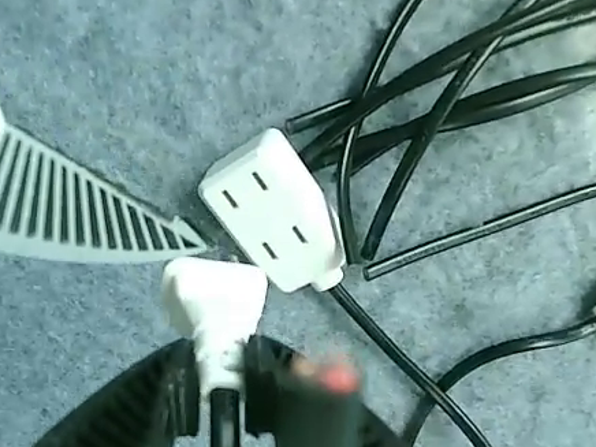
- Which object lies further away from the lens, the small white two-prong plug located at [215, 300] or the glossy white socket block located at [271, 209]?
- the glossy white socket block
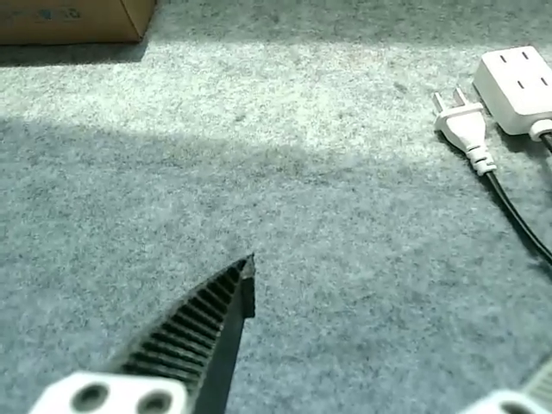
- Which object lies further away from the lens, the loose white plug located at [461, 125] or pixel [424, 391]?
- the loose white plug located at [461, 125]
